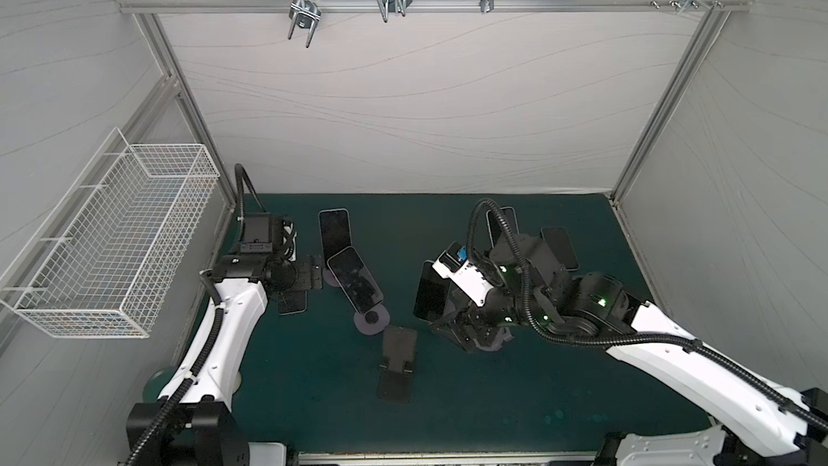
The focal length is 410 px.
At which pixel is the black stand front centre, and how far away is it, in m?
(397, 388), 0.871 m
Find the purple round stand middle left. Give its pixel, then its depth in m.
(375, 320), 0.975 m
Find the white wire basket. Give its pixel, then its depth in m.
(102, 263), 0.692 m
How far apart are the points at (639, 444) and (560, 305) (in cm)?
32.8
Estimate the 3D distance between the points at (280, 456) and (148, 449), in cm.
27.7
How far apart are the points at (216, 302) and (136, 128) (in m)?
0.504
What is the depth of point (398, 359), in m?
0.831
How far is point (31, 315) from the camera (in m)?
0.565
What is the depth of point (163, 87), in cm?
91.1
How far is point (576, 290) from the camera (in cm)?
49.9
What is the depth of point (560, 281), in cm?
50.6
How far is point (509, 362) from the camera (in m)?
0.913
